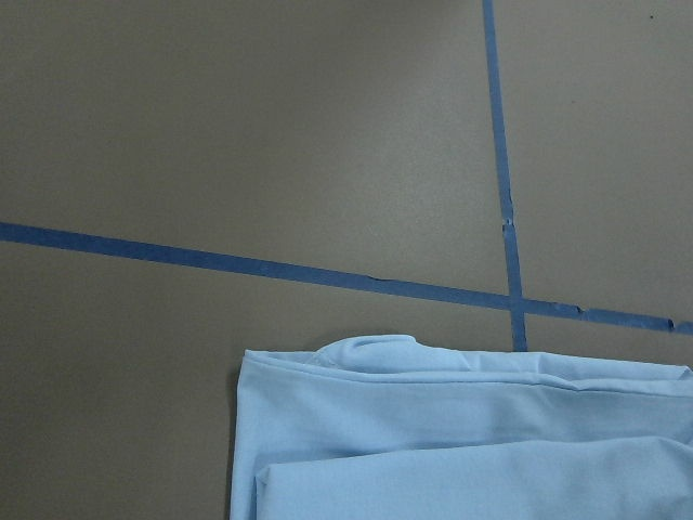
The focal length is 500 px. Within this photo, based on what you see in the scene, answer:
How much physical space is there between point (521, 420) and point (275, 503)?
0.15 meters

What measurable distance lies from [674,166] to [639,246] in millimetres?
100

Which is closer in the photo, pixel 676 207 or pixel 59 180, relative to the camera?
pixel 59 180

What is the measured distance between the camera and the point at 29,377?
243 millimetres

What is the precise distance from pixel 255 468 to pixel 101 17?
297 mm

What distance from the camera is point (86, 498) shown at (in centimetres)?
23.2

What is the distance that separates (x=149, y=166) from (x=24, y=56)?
104mm

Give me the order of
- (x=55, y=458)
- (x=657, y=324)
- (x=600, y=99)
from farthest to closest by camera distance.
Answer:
(x=600, y=99) → (x=657, y=324) → (x=55, y=458)

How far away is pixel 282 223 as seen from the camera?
1.011 ft

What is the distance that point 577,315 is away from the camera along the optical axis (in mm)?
343

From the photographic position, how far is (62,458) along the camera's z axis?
234 mm

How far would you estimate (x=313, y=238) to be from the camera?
31.0 centimetres

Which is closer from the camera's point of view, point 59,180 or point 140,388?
point 140,388

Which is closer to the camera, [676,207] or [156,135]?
[156,135]

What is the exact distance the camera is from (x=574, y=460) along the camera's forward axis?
0.959 ft

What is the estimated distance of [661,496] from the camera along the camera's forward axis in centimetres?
29.8

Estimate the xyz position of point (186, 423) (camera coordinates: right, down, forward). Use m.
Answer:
(-0.081, 0.081, 0.255)

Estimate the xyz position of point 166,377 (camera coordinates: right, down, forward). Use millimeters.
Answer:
(-93, 59, 259)

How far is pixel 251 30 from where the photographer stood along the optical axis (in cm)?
35.7

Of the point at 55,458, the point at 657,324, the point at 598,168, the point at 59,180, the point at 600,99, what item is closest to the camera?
the point at 55,458

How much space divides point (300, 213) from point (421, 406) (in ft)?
0.45

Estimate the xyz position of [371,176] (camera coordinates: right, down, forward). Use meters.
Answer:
(0.017, -0.059, 0.339)

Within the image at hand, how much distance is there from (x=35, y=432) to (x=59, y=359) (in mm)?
35
